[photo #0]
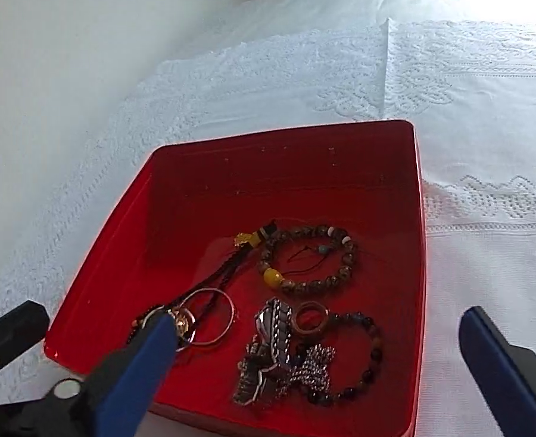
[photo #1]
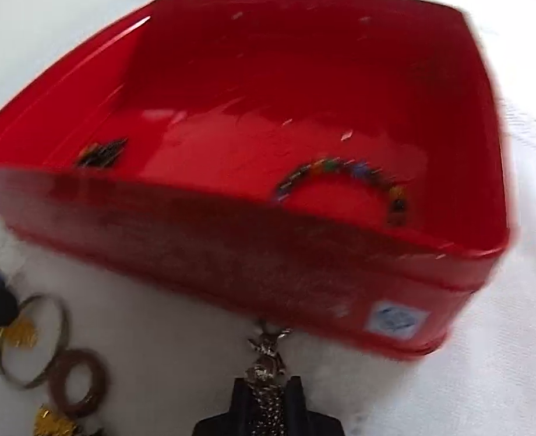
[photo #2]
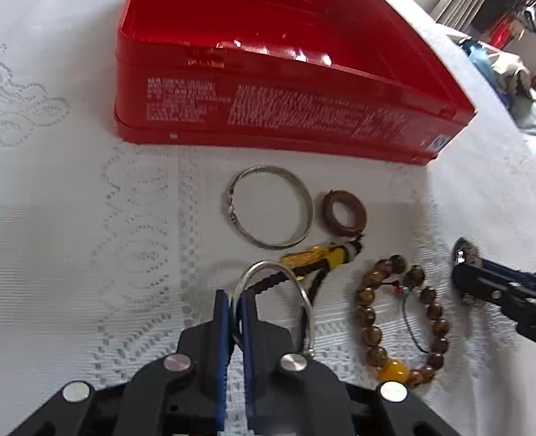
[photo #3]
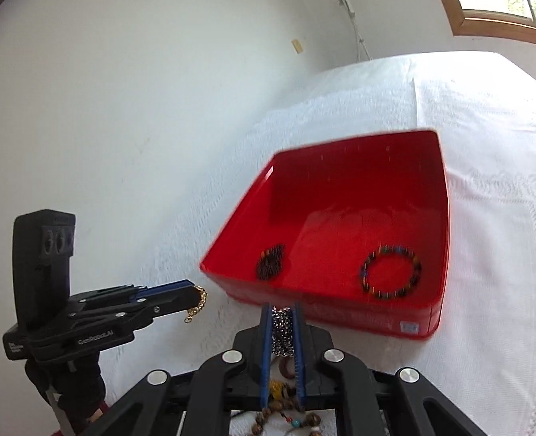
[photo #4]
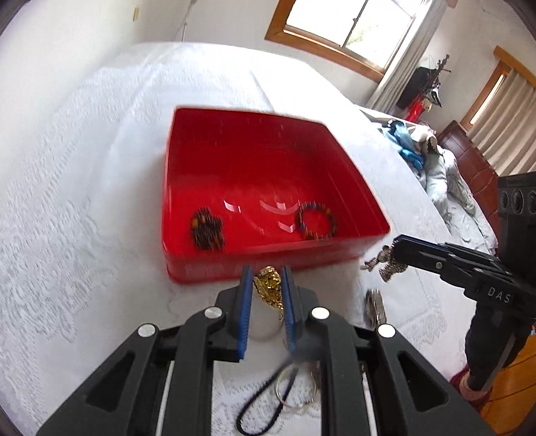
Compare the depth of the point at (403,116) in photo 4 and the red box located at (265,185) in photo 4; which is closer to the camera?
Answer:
the red box located at (265,185) in photo 4
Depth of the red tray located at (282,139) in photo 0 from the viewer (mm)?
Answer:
about 311 mm
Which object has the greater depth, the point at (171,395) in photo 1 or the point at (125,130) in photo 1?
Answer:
the point at (125,130) in photo 1
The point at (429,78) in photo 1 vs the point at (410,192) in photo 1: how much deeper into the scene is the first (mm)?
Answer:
about 70 mm
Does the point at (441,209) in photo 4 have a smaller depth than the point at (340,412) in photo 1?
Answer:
no
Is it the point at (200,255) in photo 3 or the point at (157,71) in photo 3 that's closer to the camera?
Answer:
the point at (200,255) in photo 3
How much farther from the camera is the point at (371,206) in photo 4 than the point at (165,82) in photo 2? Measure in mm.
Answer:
132 mm
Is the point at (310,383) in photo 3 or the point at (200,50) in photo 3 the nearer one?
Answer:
the point at (310,383) in photo 3
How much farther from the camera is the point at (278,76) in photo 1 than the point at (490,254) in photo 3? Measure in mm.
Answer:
99 mm
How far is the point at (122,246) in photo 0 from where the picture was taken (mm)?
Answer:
about 316 mm
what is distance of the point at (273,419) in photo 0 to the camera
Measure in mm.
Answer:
about 210 mm
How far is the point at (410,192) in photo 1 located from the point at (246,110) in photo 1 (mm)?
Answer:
about 121 mm
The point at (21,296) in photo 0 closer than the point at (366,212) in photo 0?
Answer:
no
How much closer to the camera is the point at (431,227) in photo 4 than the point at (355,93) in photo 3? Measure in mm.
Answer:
211 mm
